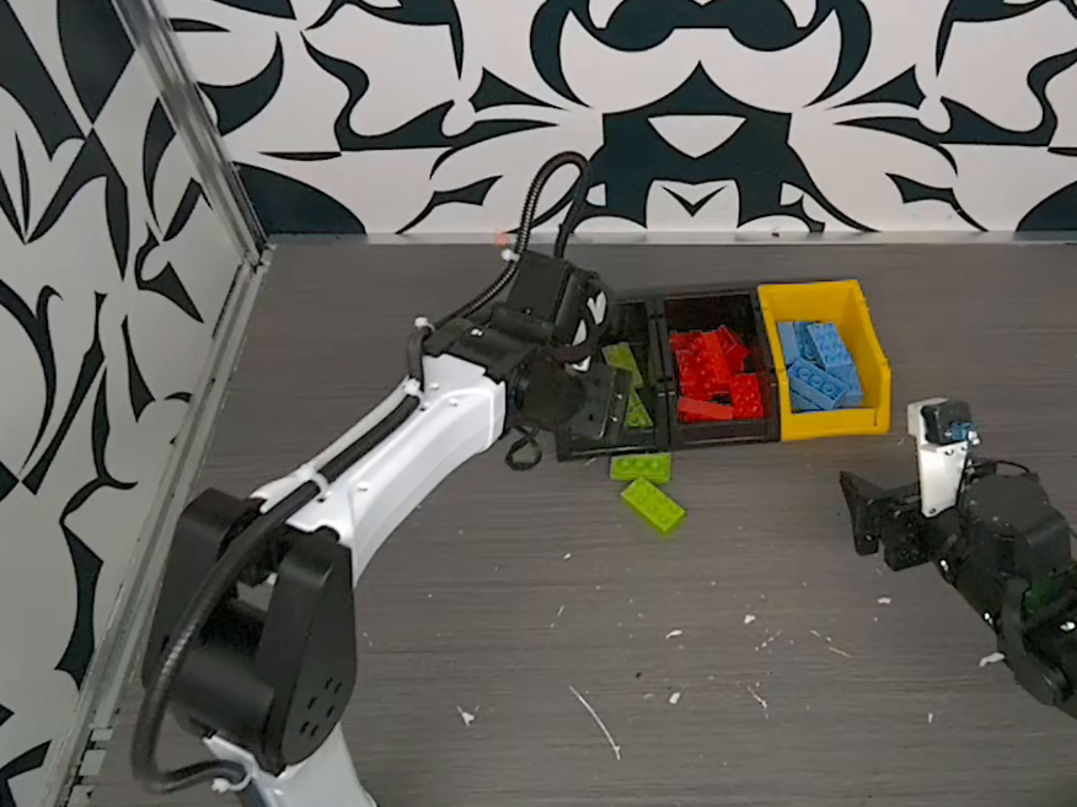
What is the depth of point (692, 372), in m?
1.068
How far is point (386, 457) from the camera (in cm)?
53.9
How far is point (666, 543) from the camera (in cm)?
96.5
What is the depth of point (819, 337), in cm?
108.3
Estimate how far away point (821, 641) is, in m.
0.901
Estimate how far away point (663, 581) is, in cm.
94.0
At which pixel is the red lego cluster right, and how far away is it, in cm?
(716, 382), 104.5 cm
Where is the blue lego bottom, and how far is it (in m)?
(825, 374), 1.051 m
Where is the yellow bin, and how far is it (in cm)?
(840, 304), 110.7 cm
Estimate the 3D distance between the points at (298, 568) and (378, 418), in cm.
12.5
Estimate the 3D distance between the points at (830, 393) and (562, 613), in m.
0.371
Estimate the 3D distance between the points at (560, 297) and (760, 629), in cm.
40.8
